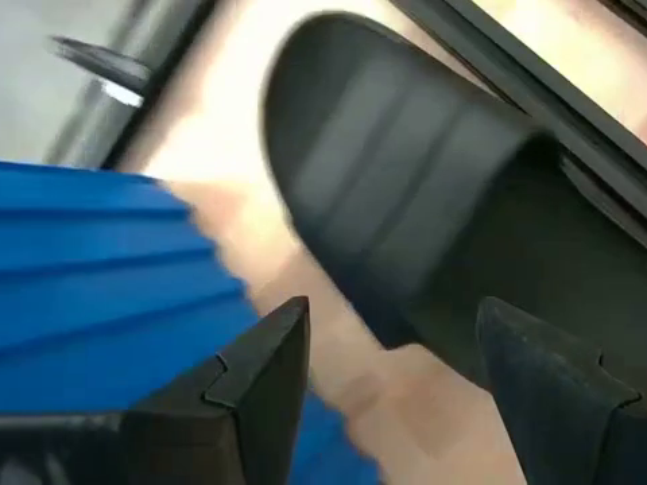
The point at (542, 228) has a depth from the camera of 17 cm.
From the viewpoint of this photo, the point at (560, 341) is 8 cm away.
Of the point at (220, 298) and the point at (542, 372), the more distant from the viewpoint is the point at (220, 298).
The point at (527, 377) has a depth from the camera of 8 cm.
From the lens, the point at (41, 33) is about 33 cm away.
The straight-line distance between the point at (527, 377) and the point at (494, 214) is 10 cm.
